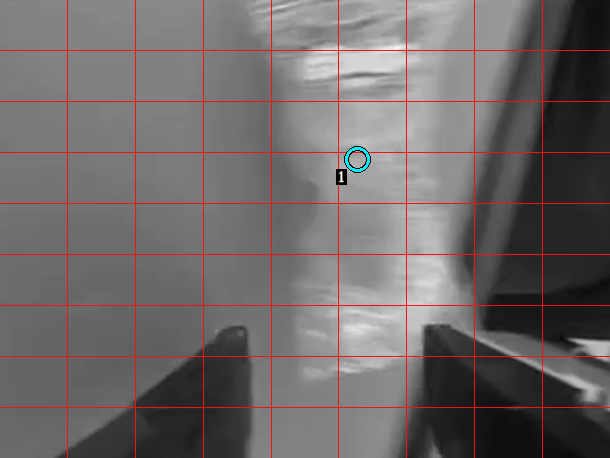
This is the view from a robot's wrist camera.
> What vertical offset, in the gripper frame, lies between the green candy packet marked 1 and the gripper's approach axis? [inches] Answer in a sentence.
You need 1.4 inches up.
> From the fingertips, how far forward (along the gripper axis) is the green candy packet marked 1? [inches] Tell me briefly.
Close to 0.4 inches.
